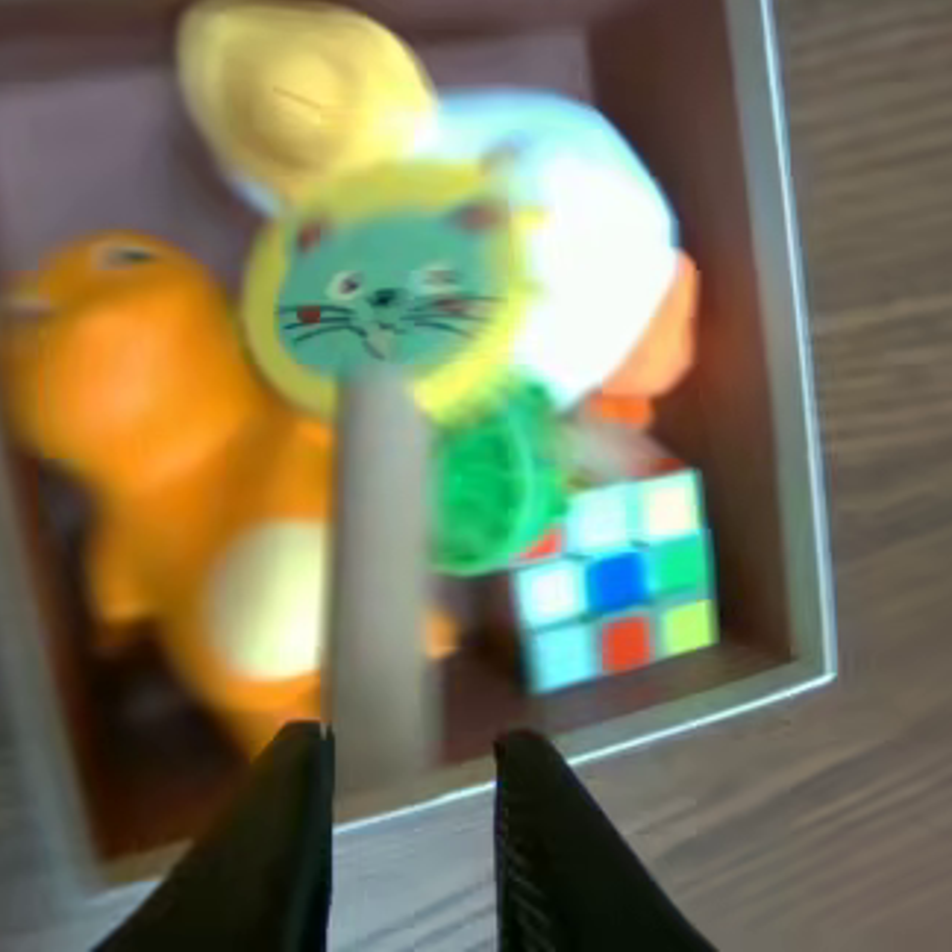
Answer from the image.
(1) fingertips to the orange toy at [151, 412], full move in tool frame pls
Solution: Left by 6.3 cm, down by 2.5 cm, forward by 13.5 cm.
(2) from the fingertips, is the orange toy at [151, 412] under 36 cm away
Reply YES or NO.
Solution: YES.
